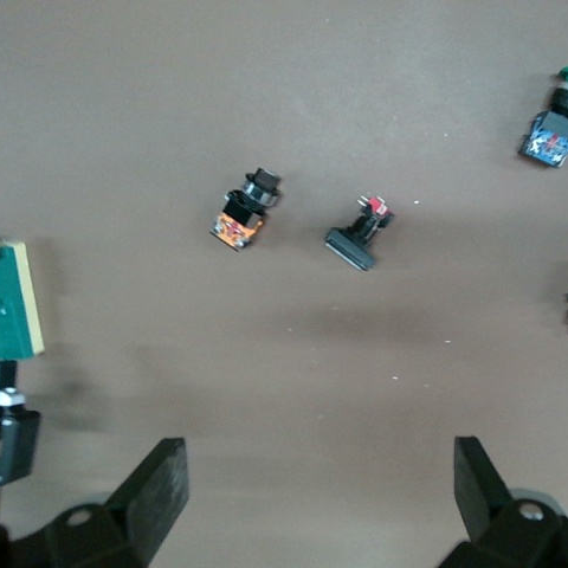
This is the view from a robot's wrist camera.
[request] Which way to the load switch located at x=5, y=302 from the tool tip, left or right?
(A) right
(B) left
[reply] (B) left
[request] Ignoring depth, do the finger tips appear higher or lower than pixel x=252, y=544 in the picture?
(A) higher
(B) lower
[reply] (A) higher
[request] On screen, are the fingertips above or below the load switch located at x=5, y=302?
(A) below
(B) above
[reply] (A) below
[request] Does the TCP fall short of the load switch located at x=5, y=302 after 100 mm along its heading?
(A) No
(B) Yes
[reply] (B) Yes
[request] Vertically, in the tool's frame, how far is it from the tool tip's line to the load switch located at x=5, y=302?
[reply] 9 mm up
